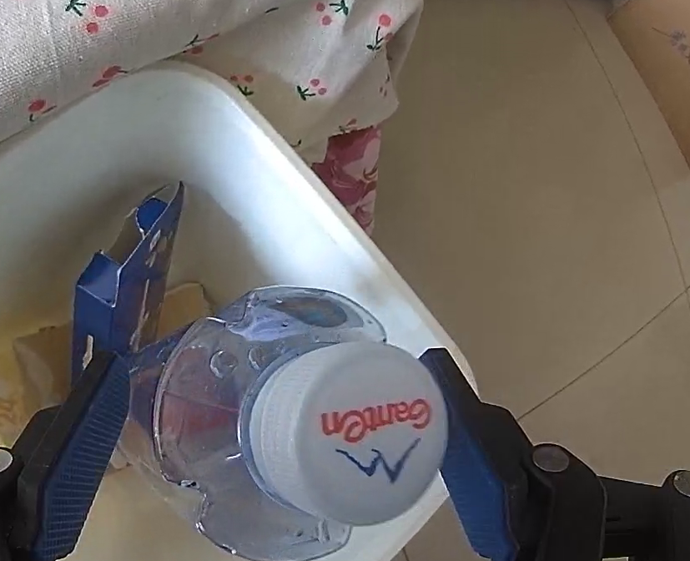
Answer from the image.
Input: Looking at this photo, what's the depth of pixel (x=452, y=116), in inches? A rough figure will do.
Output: 22 in
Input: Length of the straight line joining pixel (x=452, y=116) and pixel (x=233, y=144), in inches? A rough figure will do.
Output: 16 in
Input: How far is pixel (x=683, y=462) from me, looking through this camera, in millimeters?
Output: 660 mm
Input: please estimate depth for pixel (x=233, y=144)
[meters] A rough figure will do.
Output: 0.20 m
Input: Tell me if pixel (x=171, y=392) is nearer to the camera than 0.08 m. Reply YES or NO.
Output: NO
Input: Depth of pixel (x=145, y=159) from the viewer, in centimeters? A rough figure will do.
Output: 22 cm
